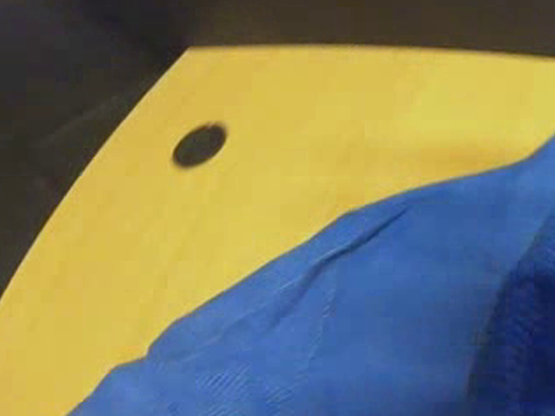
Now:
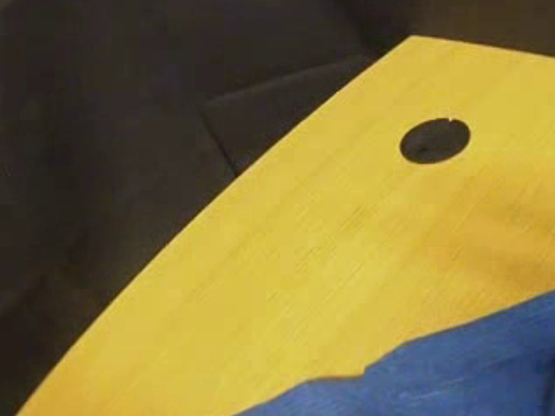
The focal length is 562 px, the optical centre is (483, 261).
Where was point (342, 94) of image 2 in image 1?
[129, 117]
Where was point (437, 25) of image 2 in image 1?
[207, 36]
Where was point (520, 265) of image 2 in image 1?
[261, 240]
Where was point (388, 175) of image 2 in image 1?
[165, 184]
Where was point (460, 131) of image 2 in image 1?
[219, 132]
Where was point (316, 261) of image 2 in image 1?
[114, 269]
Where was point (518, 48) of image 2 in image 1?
[268, 44]
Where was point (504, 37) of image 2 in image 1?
[254, 38]
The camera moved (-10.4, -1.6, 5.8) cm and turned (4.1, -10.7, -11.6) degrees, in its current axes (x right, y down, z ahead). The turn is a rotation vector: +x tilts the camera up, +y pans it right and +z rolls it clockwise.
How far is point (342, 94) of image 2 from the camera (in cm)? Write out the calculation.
Same point in image 1: (129, 117)
Lens distortion: too large to triangulate
Depth by eye ≈ 51.8 cm
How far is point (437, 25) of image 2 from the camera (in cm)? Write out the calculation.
Same point in image 1: (207, 36)
Lens distortion: too large to triangulate
Depth by eye ≈ 52.4 cm
